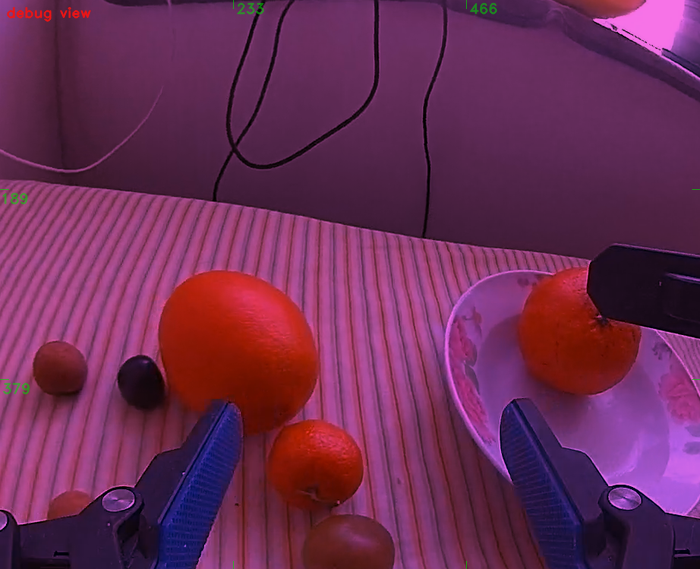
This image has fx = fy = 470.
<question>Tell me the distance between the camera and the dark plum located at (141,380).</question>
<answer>~7.4 inches</answer>
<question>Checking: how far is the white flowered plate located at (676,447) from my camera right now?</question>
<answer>~8.1 inches</answer>
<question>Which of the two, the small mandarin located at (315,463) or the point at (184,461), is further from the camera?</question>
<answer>the small mandarin located at (315,463)</answer>
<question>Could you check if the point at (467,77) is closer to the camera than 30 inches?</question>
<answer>yes</answer>
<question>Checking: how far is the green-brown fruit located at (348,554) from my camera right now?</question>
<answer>~5.6 inches</answer>
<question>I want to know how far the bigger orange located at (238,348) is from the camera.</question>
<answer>~6.7 inches</answer>
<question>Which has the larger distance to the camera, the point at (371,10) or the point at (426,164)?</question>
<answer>the point at (426,164)</answer>
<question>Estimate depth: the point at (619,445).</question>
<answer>~8.8 inches</answer>
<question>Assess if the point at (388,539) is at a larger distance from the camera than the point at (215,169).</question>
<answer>no</answer>
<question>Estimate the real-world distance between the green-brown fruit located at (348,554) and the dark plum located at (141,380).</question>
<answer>~4.5 inches</answer>
